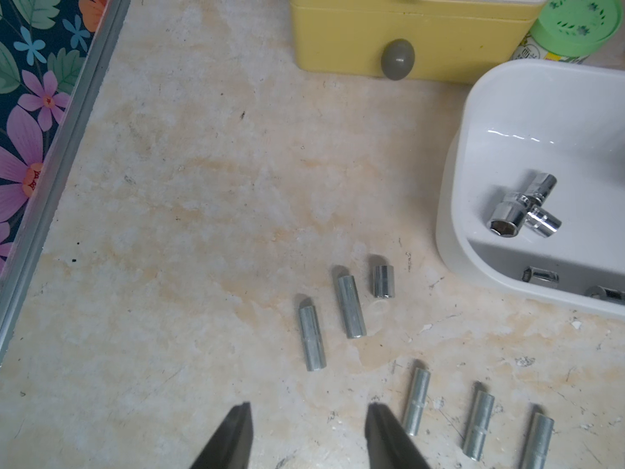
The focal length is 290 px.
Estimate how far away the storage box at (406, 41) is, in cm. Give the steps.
Actual span: about 19.1 cm
Endpoints: (294, 41), (519, 41)
Span in pixels = 519 - 294 = 225 px
Depth = focal length * actual span / span in pixels = 290 * 19.1 / 225 = 24.6 cm
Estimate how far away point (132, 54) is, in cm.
31.9
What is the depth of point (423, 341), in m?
0.240
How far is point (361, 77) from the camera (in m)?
0.294
